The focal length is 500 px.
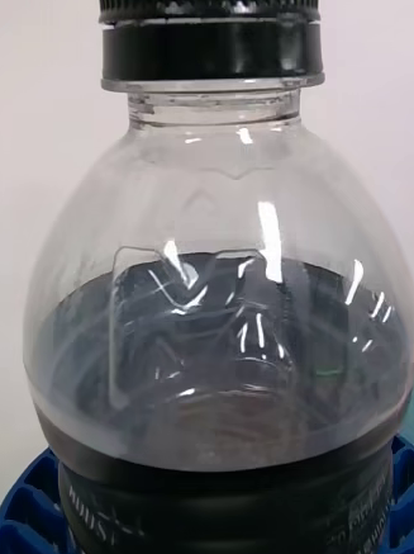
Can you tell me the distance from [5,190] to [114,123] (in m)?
0.074

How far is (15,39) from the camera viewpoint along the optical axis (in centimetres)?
26.6

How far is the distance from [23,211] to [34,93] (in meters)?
0.067

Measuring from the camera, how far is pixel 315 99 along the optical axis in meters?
0.319

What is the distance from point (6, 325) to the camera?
1.047ft

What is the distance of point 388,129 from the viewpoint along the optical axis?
0.341 m

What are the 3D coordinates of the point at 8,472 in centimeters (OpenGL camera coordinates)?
(-13.8, -13.6, -35.7)

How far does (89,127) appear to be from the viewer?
0.289 m

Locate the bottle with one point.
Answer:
[222, 337]

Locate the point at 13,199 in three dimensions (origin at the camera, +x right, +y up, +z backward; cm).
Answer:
(-11.2, 4.5, -29.4)

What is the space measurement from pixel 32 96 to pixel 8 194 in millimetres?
57

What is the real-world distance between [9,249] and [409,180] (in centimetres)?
28.1

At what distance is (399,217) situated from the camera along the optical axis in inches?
14.60

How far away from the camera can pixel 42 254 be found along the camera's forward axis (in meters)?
0.303

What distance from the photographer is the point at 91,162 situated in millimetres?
297
